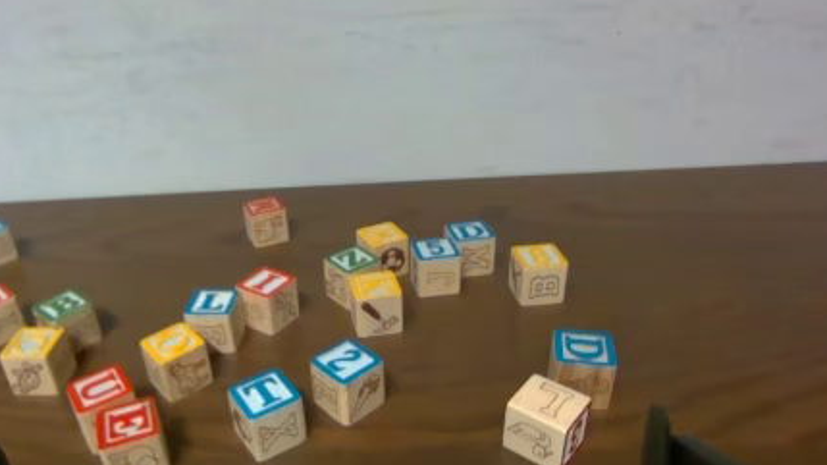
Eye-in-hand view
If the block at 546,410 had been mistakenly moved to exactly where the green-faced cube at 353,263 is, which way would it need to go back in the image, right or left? right
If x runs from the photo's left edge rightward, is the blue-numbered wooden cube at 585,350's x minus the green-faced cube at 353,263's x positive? yes
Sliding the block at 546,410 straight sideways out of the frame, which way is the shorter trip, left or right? right
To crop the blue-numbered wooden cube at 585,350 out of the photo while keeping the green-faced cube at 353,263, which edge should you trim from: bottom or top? bottom
